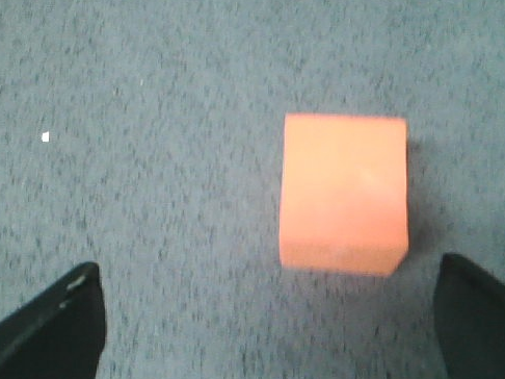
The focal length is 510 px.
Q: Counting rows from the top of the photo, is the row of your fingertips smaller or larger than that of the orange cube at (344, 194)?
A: The row number is larger for the fingertips.
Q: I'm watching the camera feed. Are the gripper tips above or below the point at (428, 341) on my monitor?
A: In the image, the gripper tips are above the point at (428, 341).
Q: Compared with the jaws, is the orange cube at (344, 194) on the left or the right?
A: For the orange cube at (344, 194), it's right.
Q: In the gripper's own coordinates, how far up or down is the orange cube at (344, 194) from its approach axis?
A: Move 28 mm down.
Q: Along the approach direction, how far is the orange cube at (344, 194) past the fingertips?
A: Approx. 117 mm.
